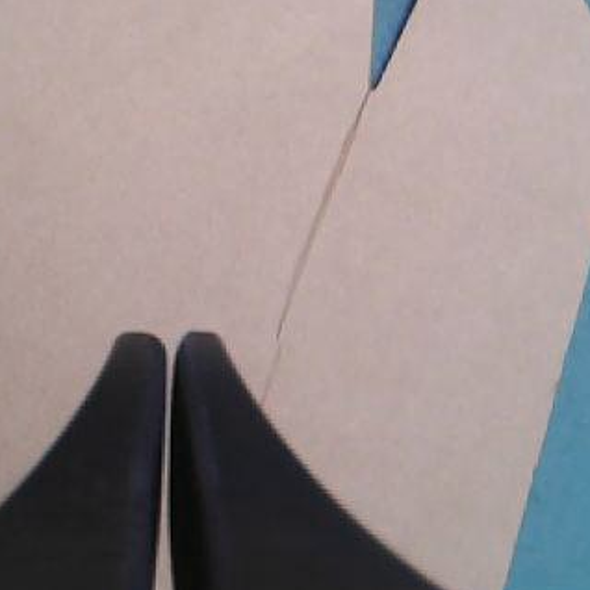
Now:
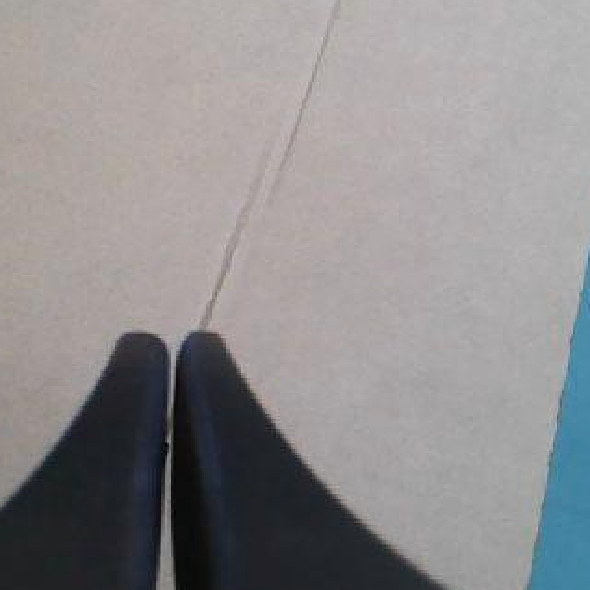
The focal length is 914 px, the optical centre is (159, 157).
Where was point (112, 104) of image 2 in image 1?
hidden
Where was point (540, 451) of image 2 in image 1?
out of view
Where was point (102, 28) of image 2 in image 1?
[42, 382]
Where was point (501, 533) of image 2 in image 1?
out of view
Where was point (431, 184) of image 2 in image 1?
hidden
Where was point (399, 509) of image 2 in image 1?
out of view
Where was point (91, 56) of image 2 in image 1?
[29, 418]
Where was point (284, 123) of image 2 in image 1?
hidden
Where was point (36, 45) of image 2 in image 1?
out of view
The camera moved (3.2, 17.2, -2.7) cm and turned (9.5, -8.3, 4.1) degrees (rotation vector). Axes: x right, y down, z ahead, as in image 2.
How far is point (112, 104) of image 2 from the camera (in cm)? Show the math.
Same point in image 1: hidden, so can't triangulate
Estimated depth ~ 30.8 cm
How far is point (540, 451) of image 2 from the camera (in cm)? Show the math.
Same point in image 1: out of view, so can't triangulate
Estimated depth ~ 25.8 cm
